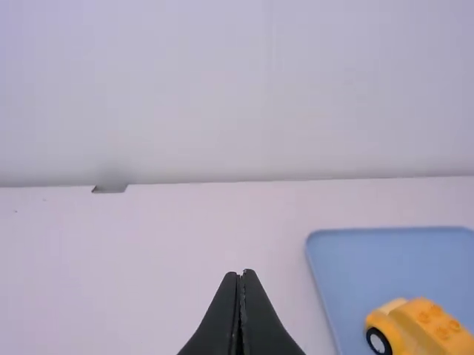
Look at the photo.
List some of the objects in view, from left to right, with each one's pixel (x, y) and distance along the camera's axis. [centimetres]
1. blue tray: [355, 272]; 37.1 cm
2. yellow toy car: [418, 326]; 24.6 cm

